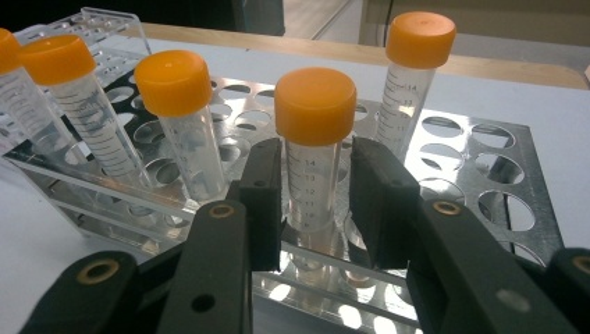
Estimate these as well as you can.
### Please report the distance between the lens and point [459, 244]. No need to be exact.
Point [459, 244] sits about 6 centimeters away.

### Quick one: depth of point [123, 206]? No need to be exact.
It's 16 centimeters away.

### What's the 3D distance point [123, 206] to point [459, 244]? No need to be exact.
About 16 centimeters apart.

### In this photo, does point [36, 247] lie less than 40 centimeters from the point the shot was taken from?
Yes

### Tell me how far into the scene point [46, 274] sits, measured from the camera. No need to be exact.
That's 18 centimeters.

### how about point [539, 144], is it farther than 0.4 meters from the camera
No

